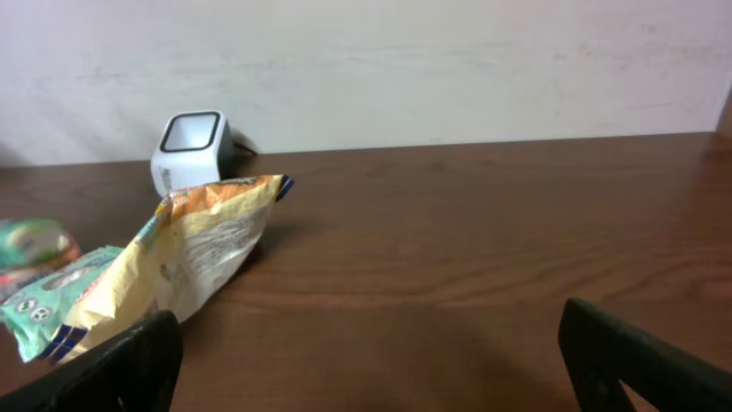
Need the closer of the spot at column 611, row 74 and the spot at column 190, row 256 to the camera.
The spot at column 190, row 256.
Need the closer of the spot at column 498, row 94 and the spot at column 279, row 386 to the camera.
The spot at column 279, row 386.
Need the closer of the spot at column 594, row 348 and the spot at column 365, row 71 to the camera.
The spot at column 594, row 348.
